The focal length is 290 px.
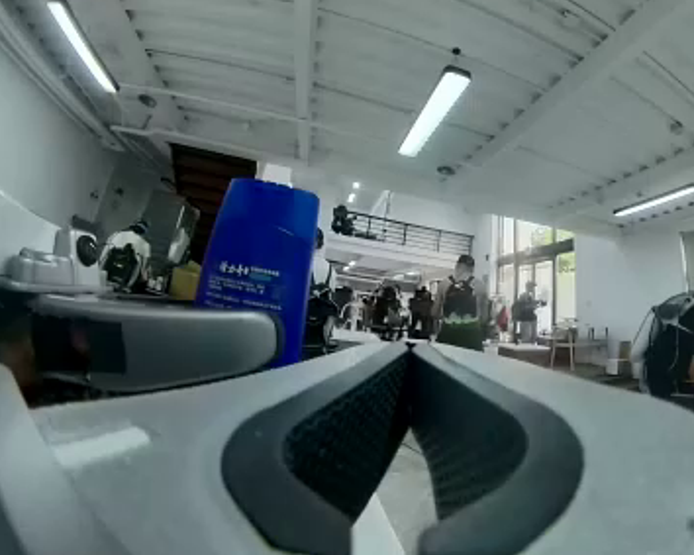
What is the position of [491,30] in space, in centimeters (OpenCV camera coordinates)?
(84.1, -149.6, 125.8)

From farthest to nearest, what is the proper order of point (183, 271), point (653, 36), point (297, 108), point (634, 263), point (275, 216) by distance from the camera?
point (634, 263)
point (183, 271)
point (297, 108)
point (653, 36)
point (275, 216)

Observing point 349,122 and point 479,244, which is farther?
point 479,244

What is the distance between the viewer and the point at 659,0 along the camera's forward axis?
546mm

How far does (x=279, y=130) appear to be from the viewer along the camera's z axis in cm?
318.9

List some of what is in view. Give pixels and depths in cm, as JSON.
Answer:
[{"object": "bottle", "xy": [257, 273], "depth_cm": 14.3}]

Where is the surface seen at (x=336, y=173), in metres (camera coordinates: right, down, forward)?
(-0.161, -1.250, 3.502)

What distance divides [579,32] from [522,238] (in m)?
4.331

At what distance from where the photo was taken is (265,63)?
2080 millimetres

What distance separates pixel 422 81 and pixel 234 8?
152.2 centimetres

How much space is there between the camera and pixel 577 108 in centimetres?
168.9

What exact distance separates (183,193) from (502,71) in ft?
14.976

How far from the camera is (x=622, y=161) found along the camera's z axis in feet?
7.152

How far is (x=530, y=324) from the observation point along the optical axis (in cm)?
443.1

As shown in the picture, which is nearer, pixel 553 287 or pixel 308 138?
pixel 308 138

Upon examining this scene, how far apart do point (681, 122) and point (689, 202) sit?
2593 mm

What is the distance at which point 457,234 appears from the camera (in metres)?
5.069

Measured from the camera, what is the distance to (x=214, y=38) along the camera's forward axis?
6.080 ft
